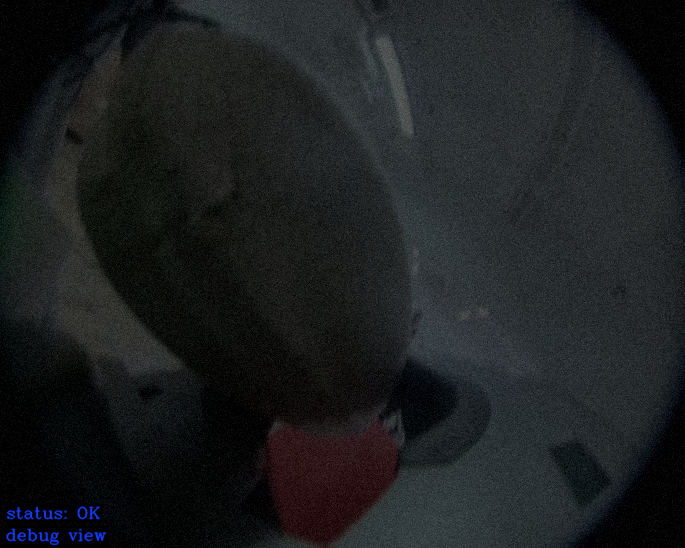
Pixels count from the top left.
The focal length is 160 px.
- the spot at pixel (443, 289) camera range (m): 6.90
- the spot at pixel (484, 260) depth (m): 2.06
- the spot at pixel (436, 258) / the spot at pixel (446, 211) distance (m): 0.93
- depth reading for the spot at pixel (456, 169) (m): 2.16
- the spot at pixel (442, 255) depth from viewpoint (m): 2.38
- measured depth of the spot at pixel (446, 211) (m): 2.50
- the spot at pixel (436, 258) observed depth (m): 2.39
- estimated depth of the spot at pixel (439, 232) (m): 2.50
